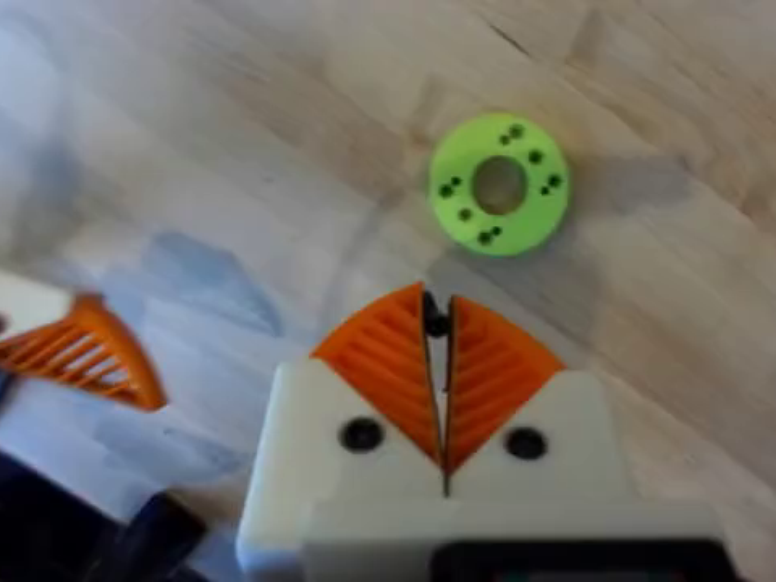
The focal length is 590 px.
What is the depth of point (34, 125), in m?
0.390
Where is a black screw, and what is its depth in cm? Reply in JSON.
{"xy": [362, 434], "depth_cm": 14.0}
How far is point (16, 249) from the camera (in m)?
0.407
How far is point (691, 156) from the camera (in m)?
0.391
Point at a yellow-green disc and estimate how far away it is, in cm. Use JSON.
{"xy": [498, 134], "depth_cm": 37.0}
